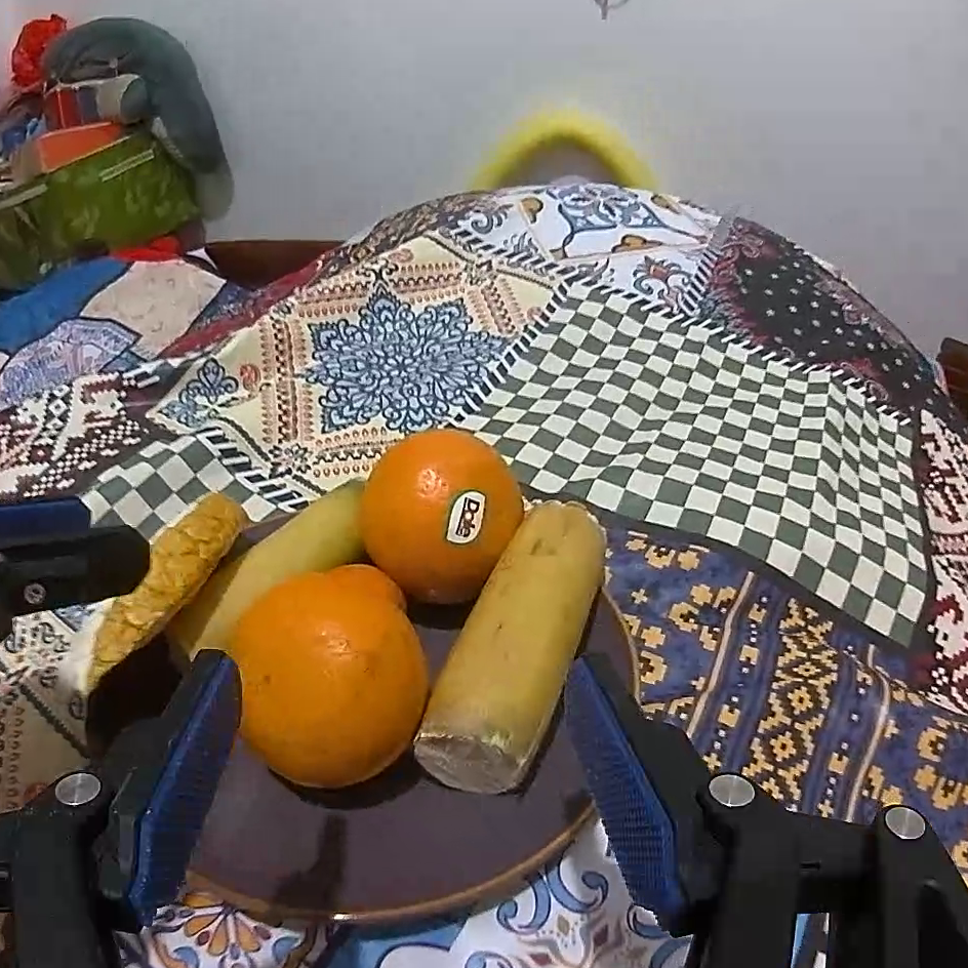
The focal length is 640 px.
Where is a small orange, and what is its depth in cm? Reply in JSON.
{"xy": [441, 513], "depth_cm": 21.9}
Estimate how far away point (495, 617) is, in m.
0.193
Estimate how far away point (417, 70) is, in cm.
112.3
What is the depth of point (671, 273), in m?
0.407
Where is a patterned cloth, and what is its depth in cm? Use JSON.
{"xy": [788, 494], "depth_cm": 26.3}
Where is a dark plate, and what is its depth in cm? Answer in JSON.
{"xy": [395, 846], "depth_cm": 16.7}
